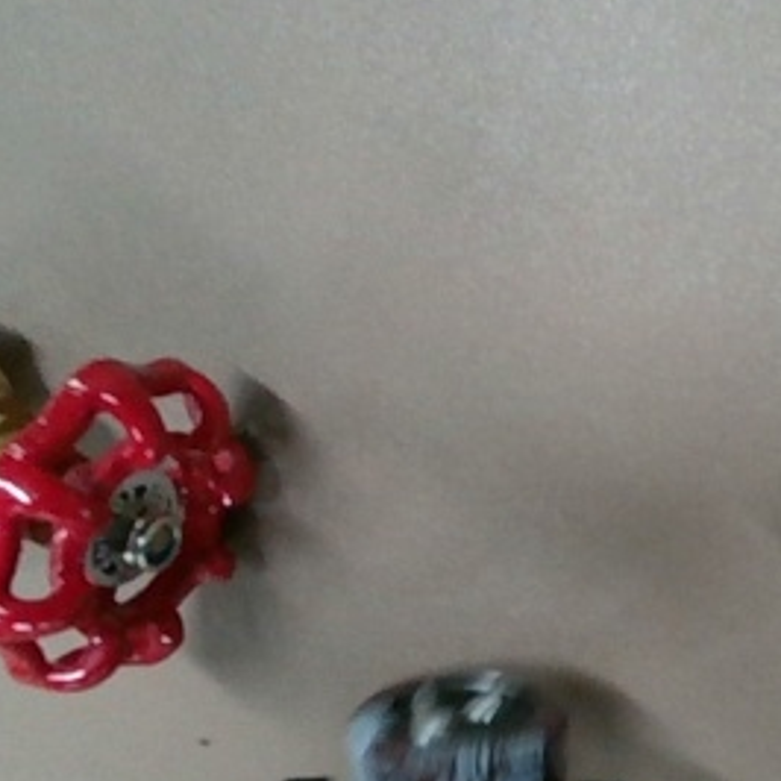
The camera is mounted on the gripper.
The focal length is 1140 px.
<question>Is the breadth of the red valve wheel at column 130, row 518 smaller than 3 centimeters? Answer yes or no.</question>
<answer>No</answer>
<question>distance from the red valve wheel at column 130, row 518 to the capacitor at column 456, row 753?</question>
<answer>Approximately 5.8 centimeters</answer>
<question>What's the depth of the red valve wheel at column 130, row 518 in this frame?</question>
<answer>Approximately 16.2 centimeters</answer>
